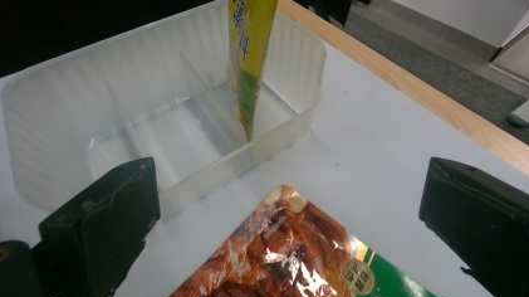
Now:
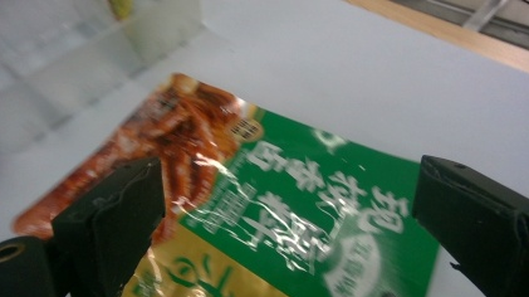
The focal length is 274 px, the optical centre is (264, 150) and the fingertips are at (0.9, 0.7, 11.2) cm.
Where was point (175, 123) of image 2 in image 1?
[285, 250]
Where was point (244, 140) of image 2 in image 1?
[358, 291]
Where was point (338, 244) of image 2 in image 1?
out of view
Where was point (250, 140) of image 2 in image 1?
[363, 292]
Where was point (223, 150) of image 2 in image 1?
out of view
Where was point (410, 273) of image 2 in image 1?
out of view
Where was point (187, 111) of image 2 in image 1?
[299, 238]
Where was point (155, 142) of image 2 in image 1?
[266, 270]
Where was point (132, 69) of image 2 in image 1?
[242, 171]
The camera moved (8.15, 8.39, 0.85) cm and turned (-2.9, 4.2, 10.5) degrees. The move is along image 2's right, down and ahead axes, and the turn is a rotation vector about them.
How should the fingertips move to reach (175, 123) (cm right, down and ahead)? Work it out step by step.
Match in image 1: (285, 250)
Lens distortion: small
Corrected for the turn = (285, 250) rotated by (2.9, -4.2, -10.5) degrees = (281, 231)
Shift in y = 231 - 123 = 108 px
Pixels from centre = 231 - 150 = 81 px
Depth = (focal length · move down - pixels from centre · move ahead) / shift = (274 · 8.39 - 81 · 0.85) / 108 = (2298.86 - 68.85) / 108 = 2230.01 / 108 = 20.6 cm
Right of the camera = (x - centre x) · depth / focal length = (175 - 264) · 20.6 / 274 = -6.7 cm
Down from the camera = (y - centre y) · depth / focal length = (123 - 150) · 20.6 / 274 = -2.0 cm
Offset = (right, down, depth) - fingertips = (-6.7, -2.0, 20.6) - (0.9, 0.7, 11.2) = (-7.6, -2.7, 9.4) cm
Between the fingers? no
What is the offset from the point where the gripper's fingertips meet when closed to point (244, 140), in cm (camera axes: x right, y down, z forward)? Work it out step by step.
Match in image 1: (358, 291)
Lens distortion: small
Corrected for the turn = (358, 291) rotated by (2.9, -4.2, -10.5) degrees = (356, 254)
Shift in y = 254 - 140 = 114 px
Pixels from centre = 254 - 150 = 104 px
Depth = (focal length · move down - pixels from centre · move ahead) / shift = (274 · 8.39 - 104 · 0.85) / 114 = (2298.86 - 88.4) / 114 = 2210.46 / 114 = 19.4 cm
Right of the camera = (x - centre x) · depth / focal length = (244 - 264) · 19.4 / 274 = -1.4 cm
Down from the camera = (y - centre y) · depth / focal length = (140 - 150) · 19.4 / 274 = -0.7 cm
Offset = (right, down, depth) - fingertips = (-1.4, -0.7, 19.4) - (0.9, 0.7, 11.2) = (-2.3, -1.4, 8.2) cm
Between the fingers? no
